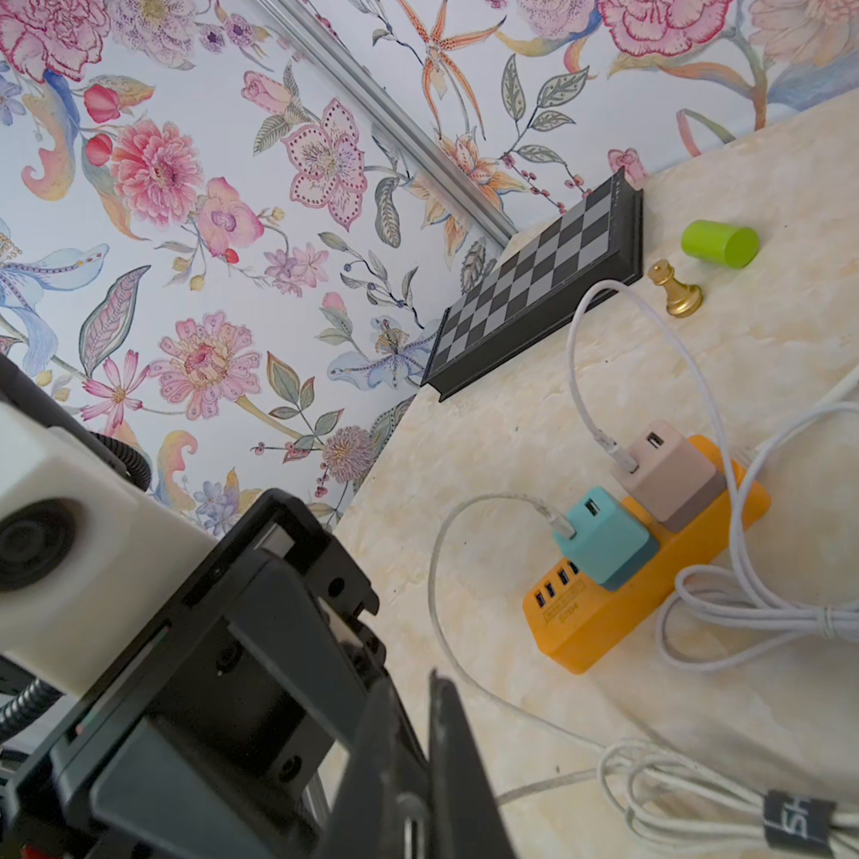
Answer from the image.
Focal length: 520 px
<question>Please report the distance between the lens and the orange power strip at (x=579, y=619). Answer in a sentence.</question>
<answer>The orange power strip at (x=579, y=619) appears at a camera distance of 316 millimetres.</answer>
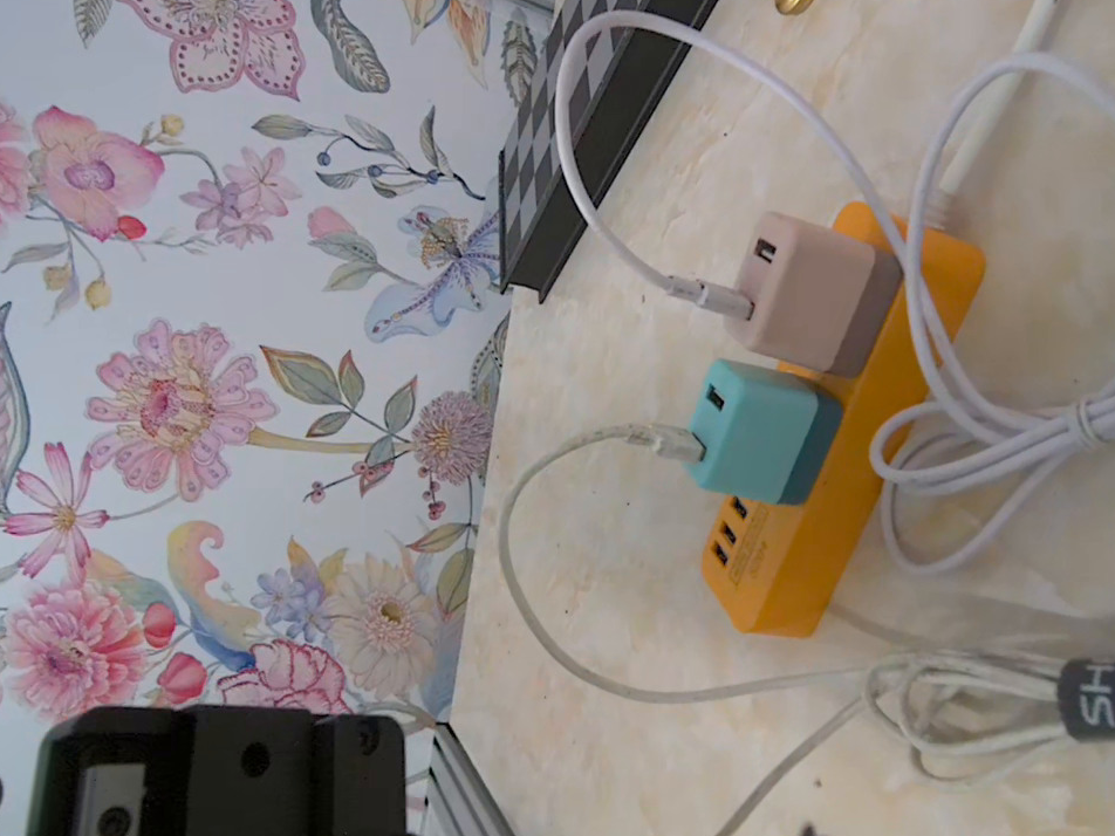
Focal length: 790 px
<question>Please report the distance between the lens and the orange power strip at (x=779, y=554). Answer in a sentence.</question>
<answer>The orange power strip at (x=779, y=554) appears at a camera distance of 299 millimetres.</answer>
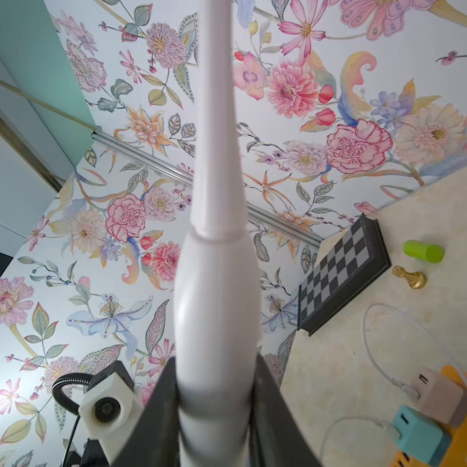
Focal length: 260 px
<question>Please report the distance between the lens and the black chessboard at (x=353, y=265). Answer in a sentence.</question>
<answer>The black chessboard at (x=353, y=265) appears at a camera distance of 603 millimetres.</answer>
